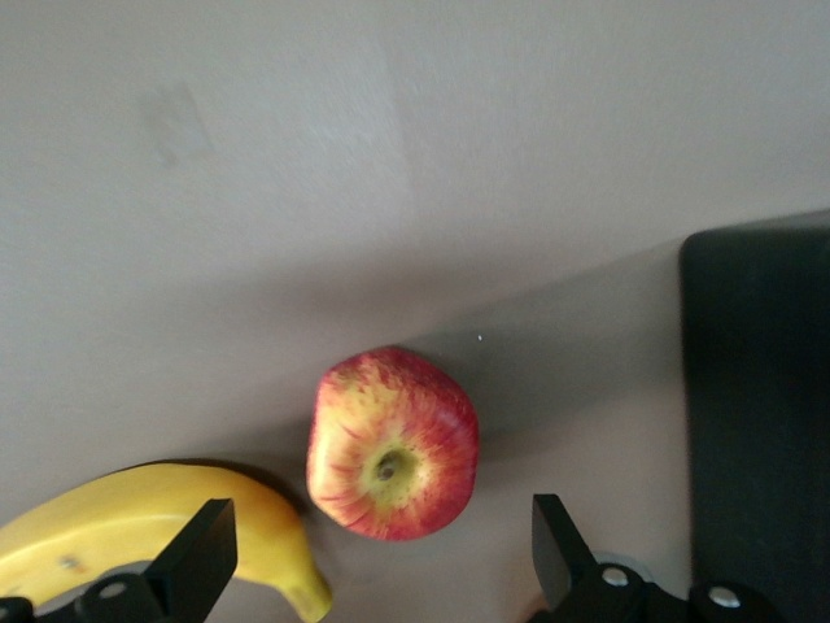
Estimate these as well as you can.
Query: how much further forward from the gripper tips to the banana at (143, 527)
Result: 0.041 metres
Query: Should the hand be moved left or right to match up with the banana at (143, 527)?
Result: left
